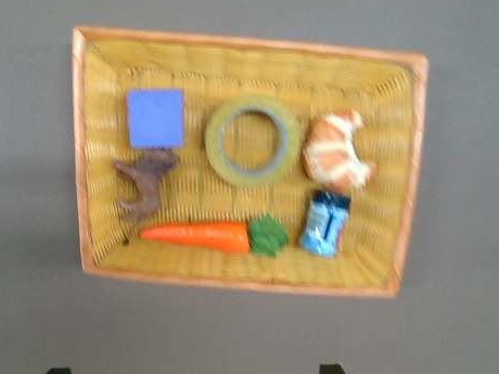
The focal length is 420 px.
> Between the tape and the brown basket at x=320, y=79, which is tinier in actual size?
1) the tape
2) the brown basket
1)
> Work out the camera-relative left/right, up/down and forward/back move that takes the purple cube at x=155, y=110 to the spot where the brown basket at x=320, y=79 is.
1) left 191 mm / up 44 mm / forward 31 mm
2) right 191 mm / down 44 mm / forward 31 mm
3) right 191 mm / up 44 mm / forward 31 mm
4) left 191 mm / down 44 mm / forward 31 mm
3)
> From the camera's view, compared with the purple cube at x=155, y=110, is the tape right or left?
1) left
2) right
2)
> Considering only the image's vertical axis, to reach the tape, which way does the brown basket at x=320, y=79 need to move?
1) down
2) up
1)
